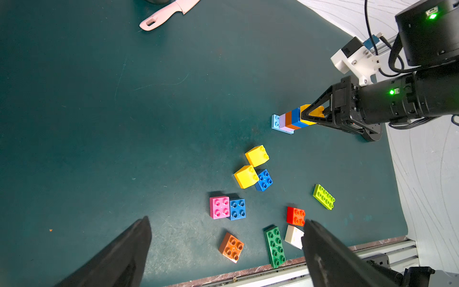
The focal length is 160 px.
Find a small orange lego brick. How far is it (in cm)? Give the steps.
Pixel: (232, 246)
Endpoints: (222, 241), (240, 253)
Apparent size = √((240 − 222)² + (253 − 241)²) = 22 px
Physical size ≈ 3.7 cm
Distance = focal length × physical size / apparent size = 160 × 3.7 / 22 = 26.9 cm
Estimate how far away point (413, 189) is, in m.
0.547
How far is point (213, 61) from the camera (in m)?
0.341
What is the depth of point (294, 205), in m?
0.365
